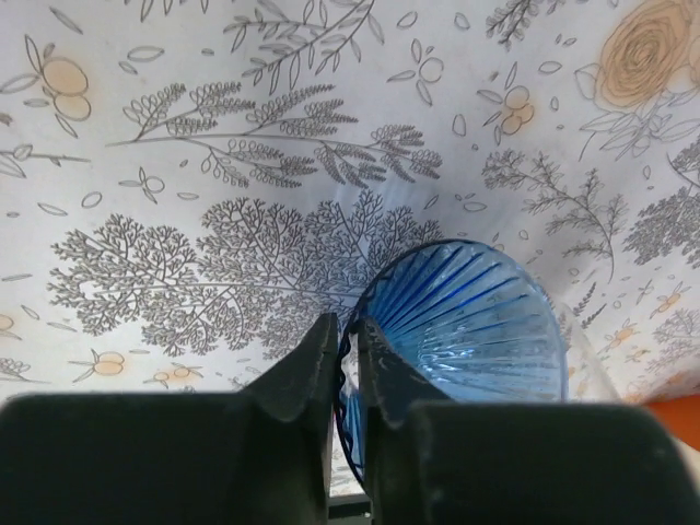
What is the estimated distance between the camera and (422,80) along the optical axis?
14.0cm

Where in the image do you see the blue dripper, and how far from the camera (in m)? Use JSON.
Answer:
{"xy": [470, 317], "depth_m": 0.194}

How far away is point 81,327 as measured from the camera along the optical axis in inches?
6.54

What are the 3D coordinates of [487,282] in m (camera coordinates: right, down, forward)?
(0.062, 0.007, 0.193)

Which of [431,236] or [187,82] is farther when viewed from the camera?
[431,236]

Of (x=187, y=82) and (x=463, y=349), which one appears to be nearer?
(x=187, y=82)

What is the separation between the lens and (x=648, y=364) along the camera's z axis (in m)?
0.332

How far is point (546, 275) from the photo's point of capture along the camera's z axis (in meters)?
0.223

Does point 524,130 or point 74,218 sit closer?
point 74,218

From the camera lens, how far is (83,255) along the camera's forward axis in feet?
0.482

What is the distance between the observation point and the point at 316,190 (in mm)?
155

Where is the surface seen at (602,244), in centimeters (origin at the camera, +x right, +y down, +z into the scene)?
(13.0, -1.1, 22.0)

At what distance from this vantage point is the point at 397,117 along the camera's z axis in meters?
0.146

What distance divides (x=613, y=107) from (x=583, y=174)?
29mm

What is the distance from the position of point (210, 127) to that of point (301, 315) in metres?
0.093

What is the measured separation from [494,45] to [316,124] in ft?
0.209

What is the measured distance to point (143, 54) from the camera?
114mm

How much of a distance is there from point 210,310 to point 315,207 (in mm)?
63
